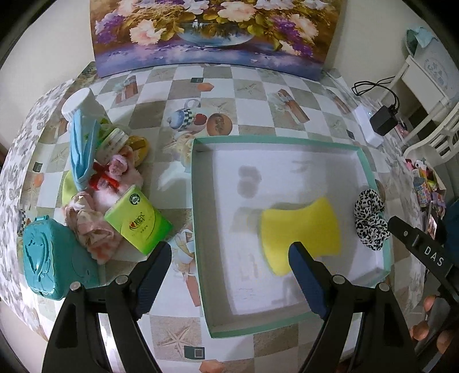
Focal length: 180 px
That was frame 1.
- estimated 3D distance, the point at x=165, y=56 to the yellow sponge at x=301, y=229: 44.2 centimeters.
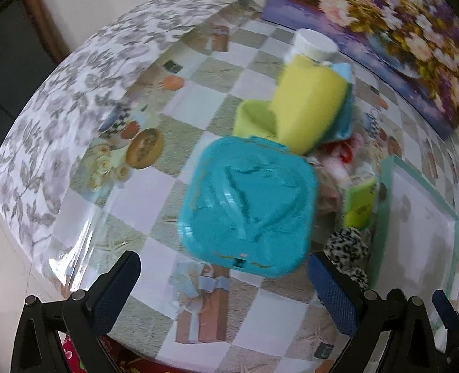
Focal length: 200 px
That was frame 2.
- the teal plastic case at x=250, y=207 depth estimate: 10.9 centimeters.
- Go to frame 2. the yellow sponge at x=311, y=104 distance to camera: 12.0 centimeters.
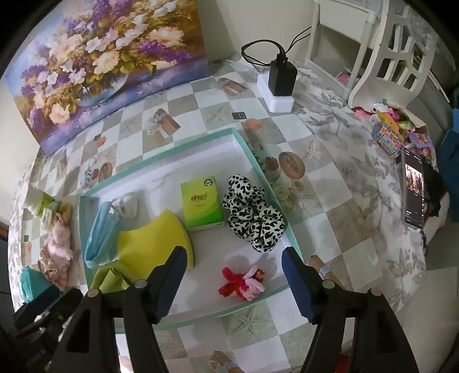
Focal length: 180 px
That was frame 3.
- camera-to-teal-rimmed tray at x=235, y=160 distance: 26.3 centimeters.
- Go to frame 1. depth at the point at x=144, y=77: 29.0 centimeters.
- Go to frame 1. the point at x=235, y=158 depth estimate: 23.5 centimeters.
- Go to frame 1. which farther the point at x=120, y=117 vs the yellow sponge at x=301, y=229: The point at x=120, y=117.
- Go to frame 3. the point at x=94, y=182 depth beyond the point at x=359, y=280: 7.9 centimeters.
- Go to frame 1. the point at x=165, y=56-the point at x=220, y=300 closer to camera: The point at x=220, y=300.
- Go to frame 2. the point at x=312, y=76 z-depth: 11.6 centimeters.
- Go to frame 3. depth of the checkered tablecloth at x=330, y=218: 22.7 centimeters.
